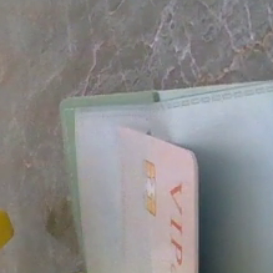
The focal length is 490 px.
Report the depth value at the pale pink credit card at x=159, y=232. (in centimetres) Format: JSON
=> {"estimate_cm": 10.8}
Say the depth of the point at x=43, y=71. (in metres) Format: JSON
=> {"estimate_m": 0.224}
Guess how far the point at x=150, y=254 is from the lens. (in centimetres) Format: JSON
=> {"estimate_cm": 11.5}
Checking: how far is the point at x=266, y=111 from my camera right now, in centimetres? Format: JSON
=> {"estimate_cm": 8.8}
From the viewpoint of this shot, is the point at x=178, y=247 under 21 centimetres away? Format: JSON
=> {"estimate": true}
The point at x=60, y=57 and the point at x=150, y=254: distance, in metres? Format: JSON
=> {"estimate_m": 0.110}
